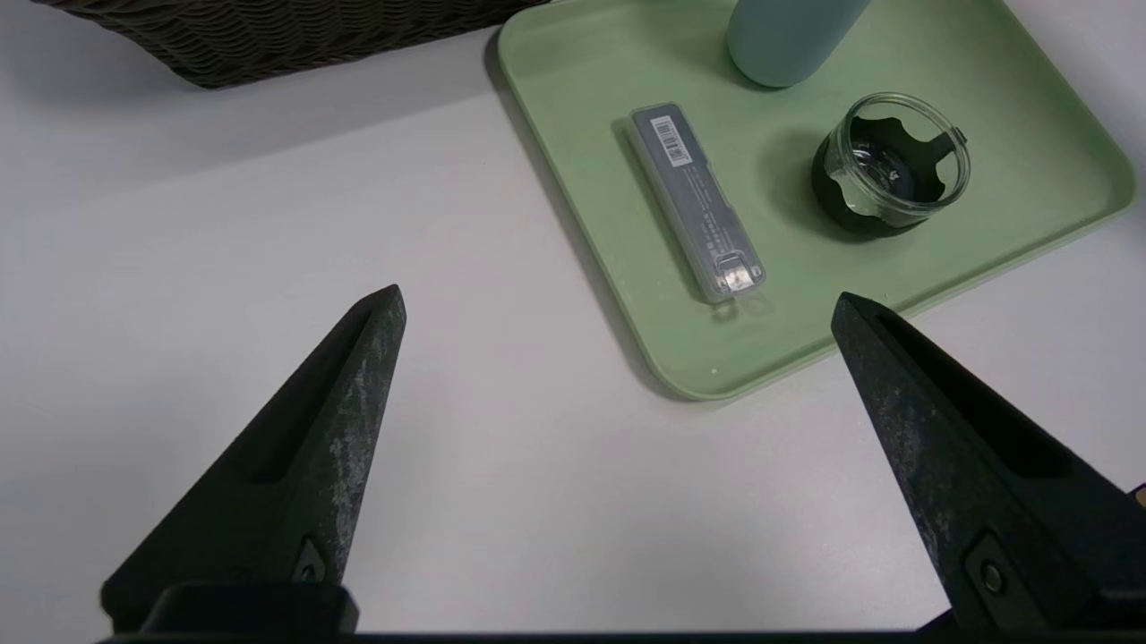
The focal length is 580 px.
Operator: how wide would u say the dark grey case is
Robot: 3.6 cm
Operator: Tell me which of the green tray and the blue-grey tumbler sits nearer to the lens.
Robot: the blue-grey tumbler
